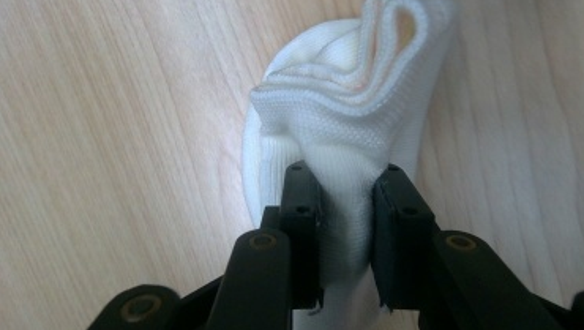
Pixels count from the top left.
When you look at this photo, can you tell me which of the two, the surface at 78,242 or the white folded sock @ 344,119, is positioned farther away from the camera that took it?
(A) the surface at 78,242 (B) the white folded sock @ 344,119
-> A
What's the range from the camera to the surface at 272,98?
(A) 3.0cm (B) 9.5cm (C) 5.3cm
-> B
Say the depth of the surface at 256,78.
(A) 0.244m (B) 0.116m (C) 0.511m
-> B
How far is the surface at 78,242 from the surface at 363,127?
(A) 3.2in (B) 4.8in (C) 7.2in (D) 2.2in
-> B
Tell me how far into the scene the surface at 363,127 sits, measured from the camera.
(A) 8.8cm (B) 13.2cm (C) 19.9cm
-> A
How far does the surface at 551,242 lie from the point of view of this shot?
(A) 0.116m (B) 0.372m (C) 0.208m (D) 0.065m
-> A
